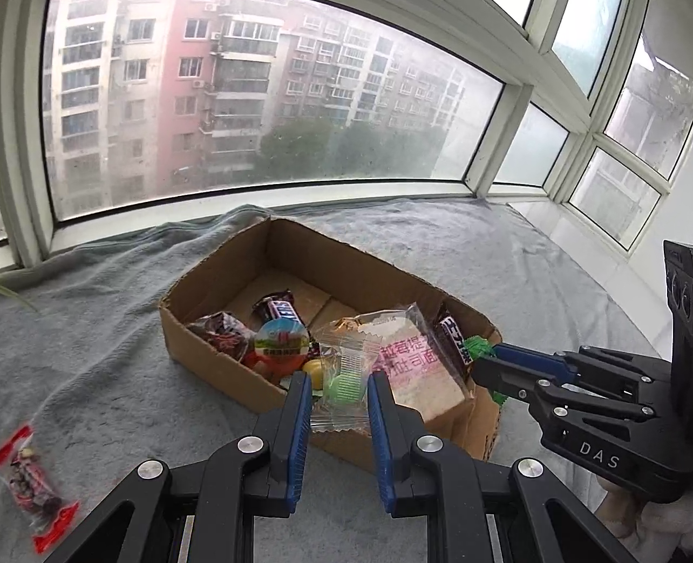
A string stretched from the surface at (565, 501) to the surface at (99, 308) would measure 0.345 m.
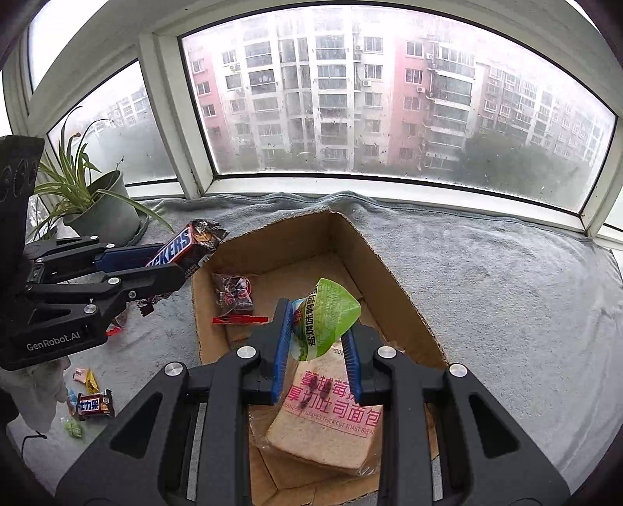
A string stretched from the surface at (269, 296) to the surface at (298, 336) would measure 0.164 m.
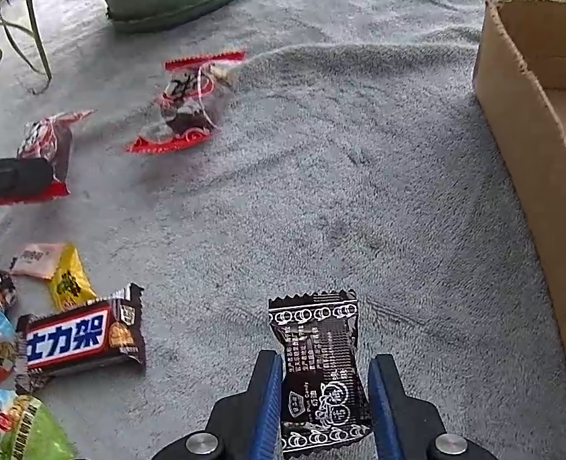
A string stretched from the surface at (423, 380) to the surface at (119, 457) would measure 0.130 m.
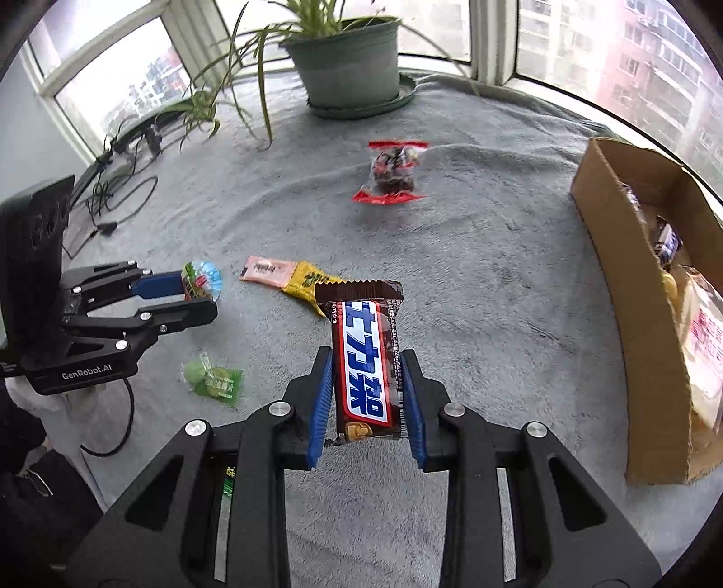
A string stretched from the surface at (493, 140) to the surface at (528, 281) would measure 0.165 m.
